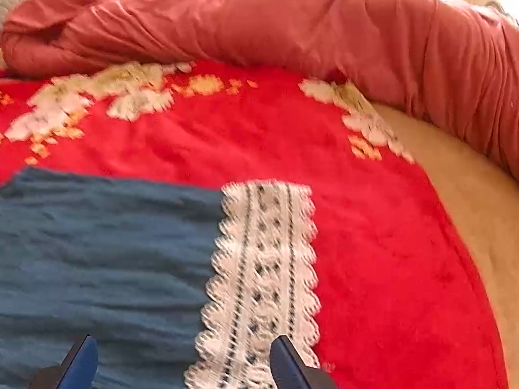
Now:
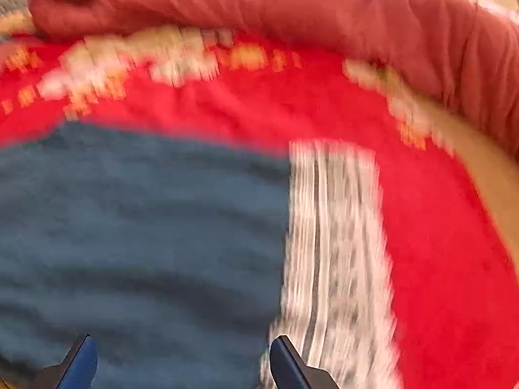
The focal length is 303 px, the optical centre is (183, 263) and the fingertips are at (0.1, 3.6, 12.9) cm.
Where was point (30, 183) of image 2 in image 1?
out of view
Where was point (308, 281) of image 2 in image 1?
[228, 321]
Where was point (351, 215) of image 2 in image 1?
[278, 249]
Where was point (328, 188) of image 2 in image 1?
[258, 222]
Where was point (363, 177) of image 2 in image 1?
[295, 208]
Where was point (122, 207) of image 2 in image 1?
[70, 251]
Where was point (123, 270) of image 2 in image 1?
[67, 316]
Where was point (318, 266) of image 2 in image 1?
[239, 304]
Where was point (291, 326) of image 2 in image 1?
[208, 367]
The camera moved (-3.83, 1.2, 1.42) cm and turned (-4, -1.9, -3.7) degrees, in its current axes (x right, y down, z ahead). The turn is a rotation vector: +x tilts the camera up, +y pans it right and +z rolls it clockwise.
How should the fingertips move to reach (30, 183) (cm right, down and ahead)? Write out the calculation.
Same point in image 1: out of view, so can't triangulate
Estimated depth ≈ 22.7 cm
Right of the camera ≈ -13.0 cm
Down from the camera ≈ -6.8 cm
Offset = (right, down, depth) - fingertips = (-13.0, -6.8, 22.7) - (0.1, 3.6, 12.9) = (-13.1, -10.4, 9.8) cm
Between the fingers? no
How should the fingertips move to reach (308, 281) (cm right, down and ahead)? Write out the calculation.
Same point in image 1: (228, 321)
Lens distortion: too large to triangulate
Estimated depth ≈ 15.6 cm
Right of the camera ≈ 6.8 cm
Down from the camera ≈ 1.0 cm
Offset = (right, down, depth) - fingertips = (6.8, 1.0, 15.6) - (0.1, 3.6, 12.9) = (6.7, -2.6, 2.7) cm
Between the fingers? no
